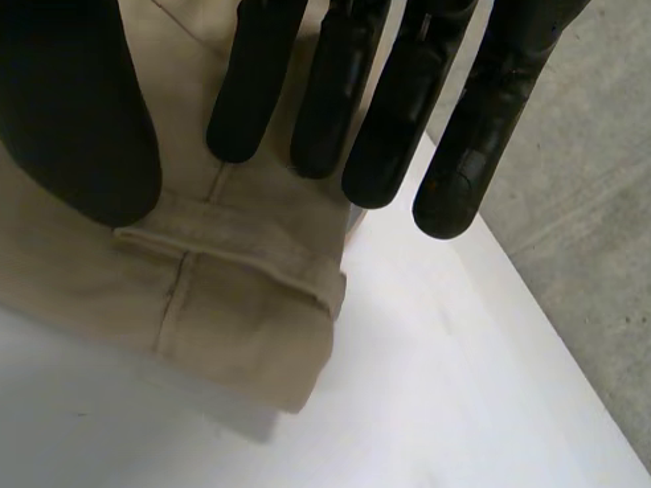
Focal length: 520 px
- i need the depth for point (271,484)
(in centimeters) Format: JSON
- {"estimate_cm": 13.0}
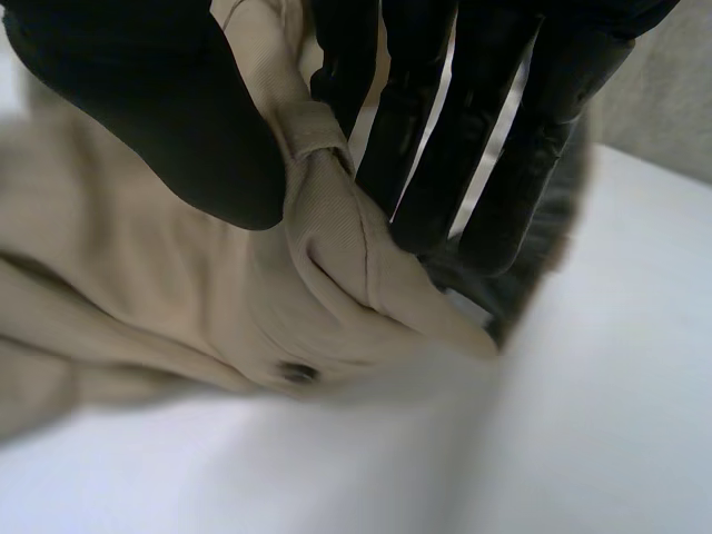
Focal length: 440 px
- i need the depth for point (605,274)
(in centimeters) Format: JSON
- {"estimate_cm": 33.2}
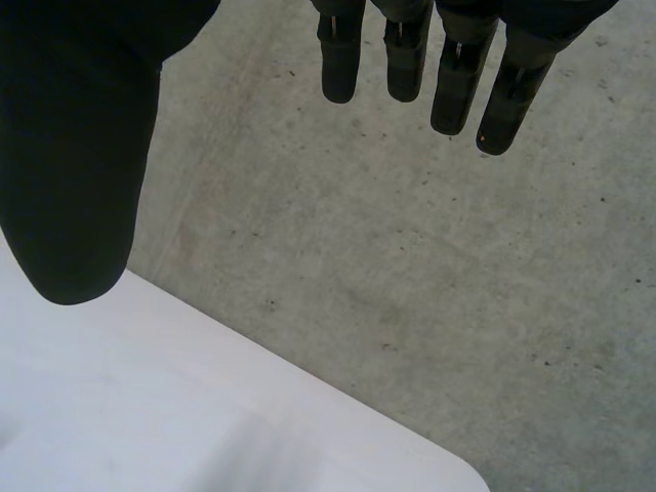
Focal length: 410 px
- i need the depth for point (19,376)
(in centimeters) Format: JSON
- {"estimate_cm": 39.6}
